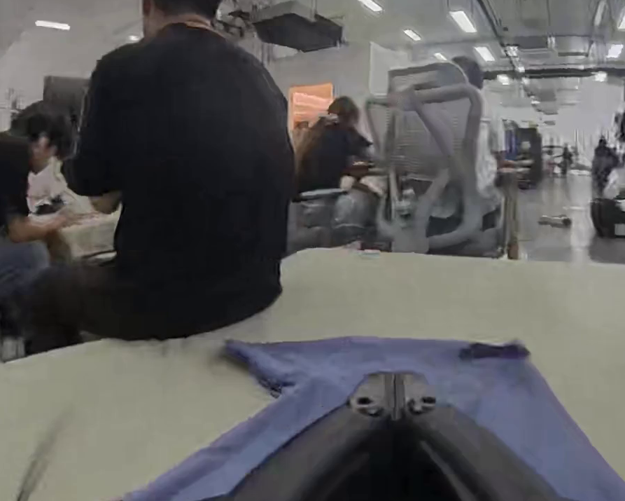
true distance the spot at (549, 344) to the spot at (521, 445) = 26 cm
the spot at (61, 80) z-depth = 519 cm
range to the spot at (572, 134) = 577 cm
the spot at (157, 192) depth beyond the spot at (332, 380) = 17 cm
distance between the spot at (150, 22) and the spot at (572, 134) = 721 cm
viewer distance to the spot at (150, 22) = 72 cm
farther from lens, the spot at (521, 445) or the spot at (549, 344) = The spot at (549, 344)
